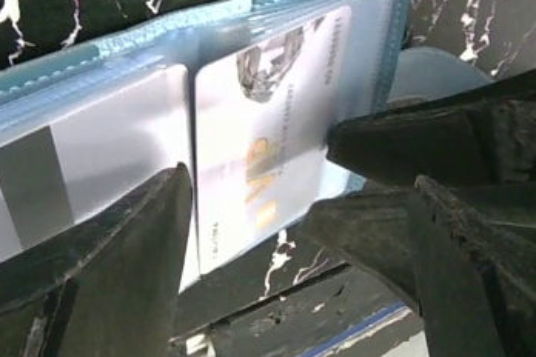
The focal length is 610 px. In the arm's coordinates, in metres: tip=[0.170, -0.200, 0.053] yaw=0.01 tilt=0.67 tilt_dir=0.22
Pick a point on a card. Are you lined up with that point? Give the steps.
Card: pixel (268, 105)
Going straight down, the gripper lands at: (233, 119)
Offset right in the picture ≈ 0.012 m
Offset up in the picture ≈ -0.002 m
Picture right, in the arm's axes = (cos(yaw), sin(yaw)) = (cos(0.01), sin(0.01)) = (1.000, 0.010)
Picture up, in the arm's axes = (-sin(yaw), cos(yaw)) = (-0.010, 1.000)
Move = offset right × picture right + offset up × picture up = 0.012 × (1.000, 0.010) + (-0.002) × (-0.010, 1.000) = (0.012, -0.002) m
Goal = tip + move = (0.170, -0.200) + (0.012, -0.002) = (0.182, -0.202) m
Length of the move = √(0.012² + (-0.002)²) = 0.012 m
Lined up (within 0.02 m)? 0.012 < 0.02, so yes
